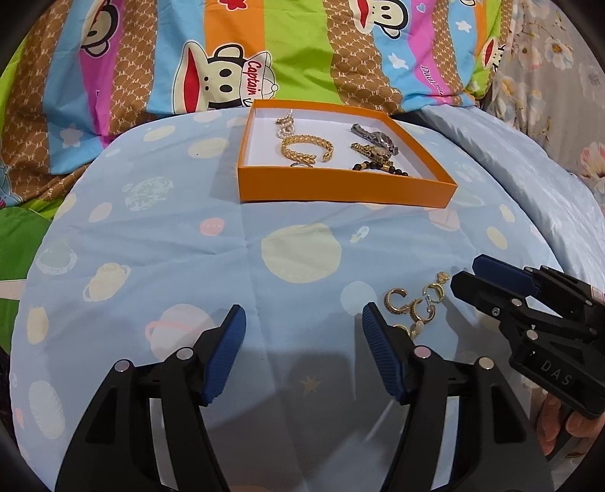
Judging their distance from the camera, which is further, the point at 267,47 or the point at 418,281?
the point at 267,47

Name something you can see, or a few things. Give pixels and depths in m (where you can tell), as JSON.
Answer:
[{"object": "open gold hoop", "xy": [395, 301]}, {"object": "orange tray", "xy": [340, 187], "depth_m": 0.183}, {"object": "soft pale blue sheet", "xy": [151, 246], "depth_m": 0.147}, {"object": "striped cartoon-monkey quilt", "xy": [227, 57], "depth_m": 0.334}, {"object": "floral cloth", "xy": [559, 76]}]

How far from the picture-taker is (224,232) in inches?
6.44

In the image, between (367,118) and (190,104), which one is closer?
(367,118)

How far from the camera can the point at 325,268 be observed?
0.501 ft

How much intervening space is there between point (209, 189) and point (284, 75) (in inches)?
14.69

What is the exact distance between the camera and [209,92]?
13.74 inches

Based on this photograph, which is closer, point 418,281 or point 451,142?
point 418,281

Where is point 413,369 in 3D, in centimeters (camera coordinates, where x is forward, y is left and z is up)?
(6.8, -4.0, -4.5)

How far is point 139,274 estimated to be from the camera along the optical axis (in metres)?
0.132

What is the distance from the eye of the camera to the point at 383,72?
1.438 ft

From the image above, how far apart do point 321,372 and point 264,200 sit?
0.448 ft

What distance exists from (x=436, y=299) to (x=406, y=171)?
0.573ft

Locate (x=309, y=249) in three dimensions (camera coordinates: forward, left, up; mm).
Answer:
(161, -5, -3)

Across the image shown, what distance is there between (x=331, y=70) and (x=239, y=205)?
0.452 meters

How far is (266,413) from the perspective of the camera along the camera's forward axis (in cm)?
9.3

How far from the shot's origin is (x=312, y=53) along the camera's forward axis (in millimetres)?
377

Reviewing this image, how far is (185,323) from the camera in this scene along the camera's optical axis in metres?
0.118
